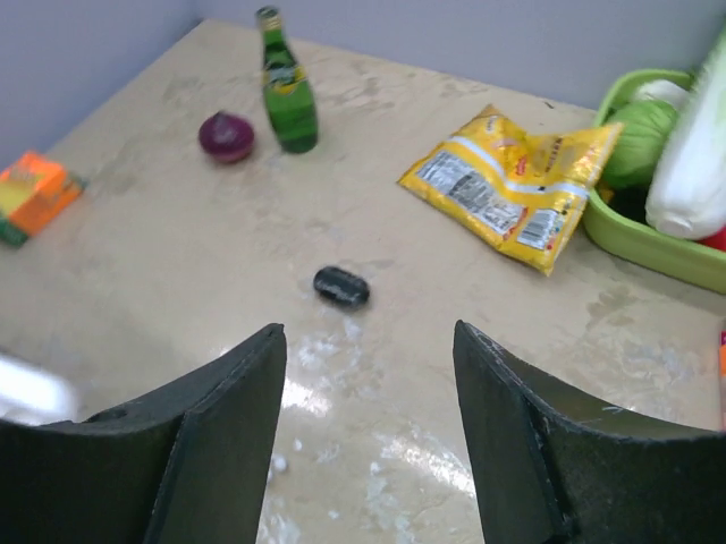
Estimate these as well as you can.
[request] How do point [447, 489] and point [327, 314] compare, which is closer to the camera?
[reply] point [447, 489]
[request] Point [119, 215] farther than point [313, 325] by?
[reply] 10.3 cm
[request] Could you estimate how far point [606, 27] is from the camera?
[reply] 56.1 cm
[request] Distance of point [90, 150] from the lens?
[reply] 66.9 cm
